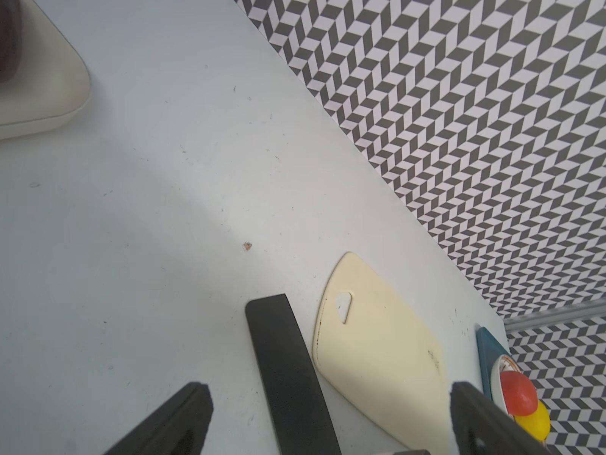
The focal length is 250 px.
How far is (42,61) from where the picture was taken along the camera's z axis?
0.669ft

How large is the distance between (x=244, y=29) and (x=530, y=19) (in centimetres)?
46.1

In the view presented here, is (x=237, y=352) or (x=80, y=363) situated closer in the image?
(x=80, y=363)

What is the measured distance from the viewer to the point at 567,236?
0.596 m

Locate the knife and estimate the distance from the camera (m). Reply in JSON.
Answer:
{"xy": [284, 366], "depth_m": 0.250}

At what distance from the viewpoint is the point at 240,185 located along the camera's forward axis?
0.318 meters

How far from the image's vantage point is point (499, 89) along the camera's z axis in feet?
1.494

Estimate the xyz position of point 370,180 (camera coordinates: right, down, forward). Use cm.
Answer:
(15.4, -9.9, 57.8)

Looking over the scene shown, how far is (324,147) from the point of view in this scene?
0.501 m

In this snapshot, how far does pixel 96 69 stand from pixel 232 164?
15.2 cm

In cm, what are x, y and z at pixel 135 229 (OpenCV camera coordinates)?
(-14.4, 0.2, 21.9)

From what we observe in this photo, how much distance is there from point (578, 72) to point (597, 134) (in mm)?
121

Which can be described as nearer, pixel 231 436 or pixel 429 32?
pixel 231 436

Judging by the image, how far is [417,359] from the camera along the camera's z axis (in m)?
0.412

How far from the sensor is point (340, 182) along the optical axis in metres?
0.485

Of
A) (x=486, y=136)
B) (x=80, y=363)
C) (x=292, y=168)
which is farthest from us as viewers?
(x=486, y=136)

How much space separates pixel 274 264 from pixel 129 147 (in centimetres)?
18.3

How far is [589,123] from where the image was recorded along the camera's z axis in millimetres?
451
